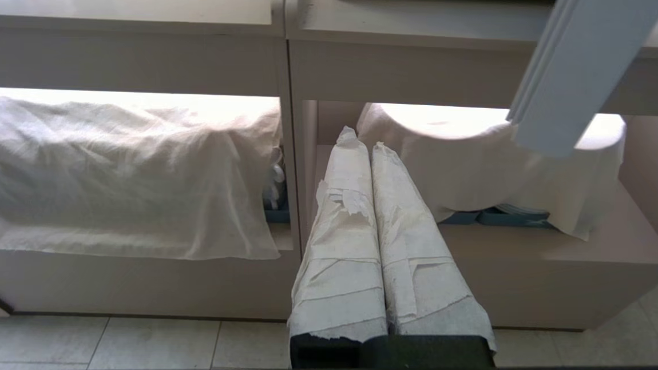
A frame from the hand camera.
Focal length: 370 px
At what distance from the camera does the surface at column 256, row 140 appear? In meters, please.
0.735
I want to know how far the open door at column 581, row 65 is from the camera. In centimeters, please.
22.8
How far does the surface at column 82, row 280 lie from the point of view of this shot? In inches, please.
36.2
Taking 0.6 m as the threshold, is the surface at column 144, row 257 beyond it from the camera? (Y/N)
Y
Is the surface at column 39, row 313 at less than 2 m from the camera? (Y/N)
Y
